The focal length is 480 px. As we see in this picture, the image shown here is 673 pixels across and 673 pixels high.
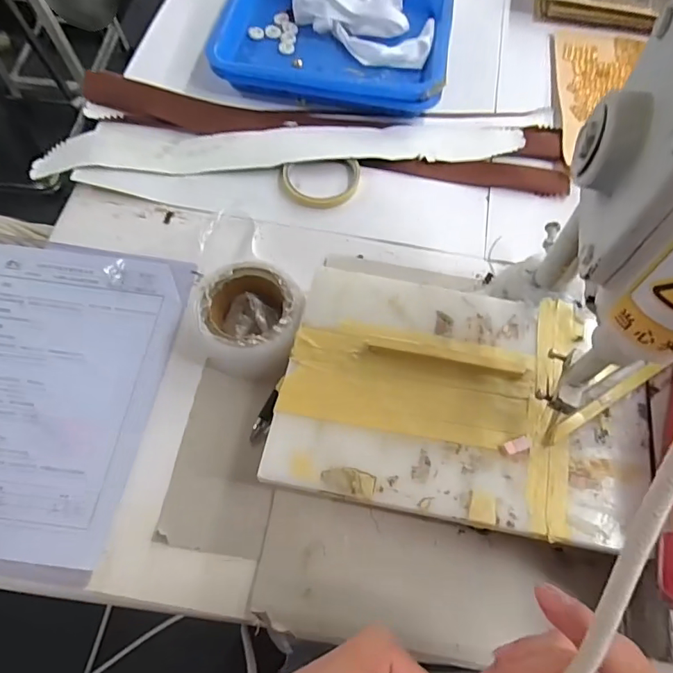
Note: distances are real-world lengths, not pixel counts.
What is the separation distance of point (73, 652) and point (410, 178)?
1.397m

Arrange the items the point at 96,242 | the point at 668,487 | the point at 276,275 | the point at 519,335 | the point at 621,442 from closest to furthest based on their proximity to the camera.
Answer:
the point at 668,487 → the point at 621,442 → the point at 519,335 → the point at 276,275 → the point at 96,242

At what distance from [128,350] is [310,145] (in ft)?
1.015

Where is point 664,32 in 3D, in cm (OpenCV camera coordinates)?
(14.1, -13.0, 21.3)

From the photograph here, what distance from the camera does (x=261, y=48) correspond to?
2.105 ft

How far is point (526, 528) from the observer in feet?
1.101

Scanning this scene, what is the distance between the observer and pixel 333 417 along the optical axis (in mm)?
379

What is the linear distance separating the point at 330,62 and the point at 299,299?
0.352 meters

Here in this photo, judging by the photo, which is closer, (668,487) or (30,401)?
(668,487)

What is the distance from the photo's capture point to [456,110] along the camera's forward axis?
62.1 centimetres

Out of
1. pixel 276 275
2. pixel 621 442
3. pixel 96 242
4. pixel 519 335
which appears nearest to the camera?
pixel 621 442

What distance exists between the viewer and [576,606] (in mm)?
196

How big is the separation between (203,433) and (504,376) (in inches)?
10.56

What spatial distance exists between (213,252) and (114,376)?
0.155 metres

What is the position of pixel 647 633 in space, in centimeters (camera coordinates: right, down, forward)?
(22.8, 21.8, 32.2)

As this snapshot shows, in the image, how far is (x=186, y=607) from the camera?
36.4cm

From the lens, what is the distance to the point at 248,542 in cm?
38.7

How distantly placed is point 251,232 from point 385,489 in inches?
12.40

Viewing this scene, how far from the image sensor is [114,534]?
390 millimetres

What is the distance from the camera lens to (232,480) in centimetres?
41.0

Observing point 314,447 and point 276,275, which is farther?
point 276,275

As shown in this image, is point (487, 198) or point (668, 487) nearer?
point (668, 487)

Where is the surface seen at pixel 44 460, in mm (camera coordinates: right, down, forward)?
(-251, 108, 415)
